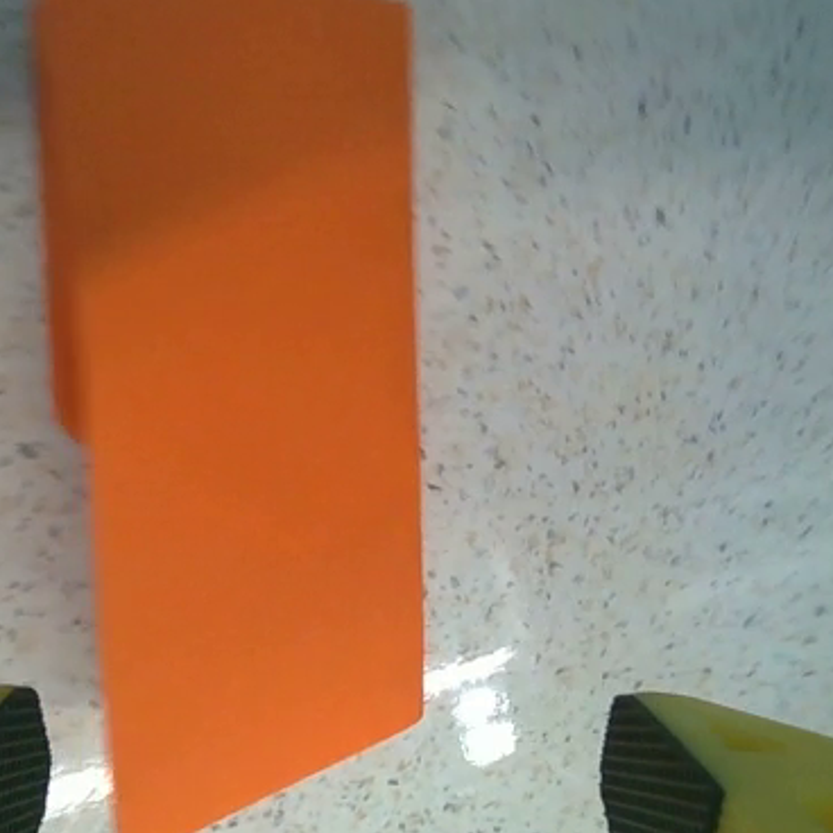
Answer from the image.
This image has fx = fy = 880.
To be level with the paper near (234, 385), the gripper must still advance 10.7cm.
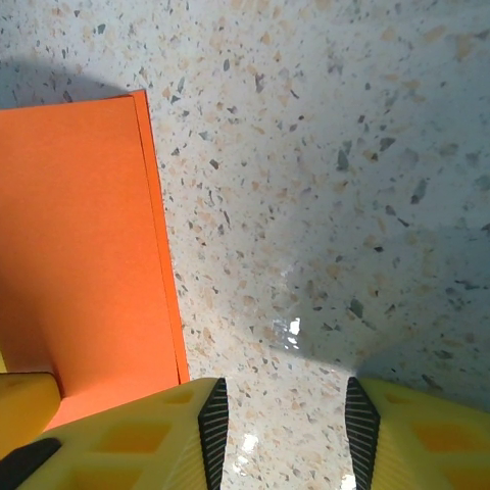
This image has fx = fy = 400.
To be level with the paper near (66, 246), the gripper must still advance 5.0cm.
